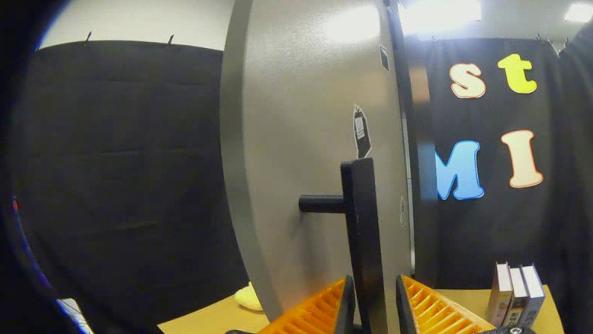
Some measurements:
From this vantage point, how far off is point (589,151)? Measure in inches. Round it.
17 inches
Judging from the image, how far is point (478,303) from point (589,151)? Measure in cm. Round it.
78 centimeters
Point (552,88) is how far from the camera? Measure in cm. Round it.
64 centimeters
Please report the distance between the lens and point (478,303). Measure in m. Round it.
0.49 meters
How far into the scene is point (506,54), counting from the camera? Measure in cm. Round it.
78 centimeters
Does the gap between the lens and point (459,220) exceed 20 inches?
yes
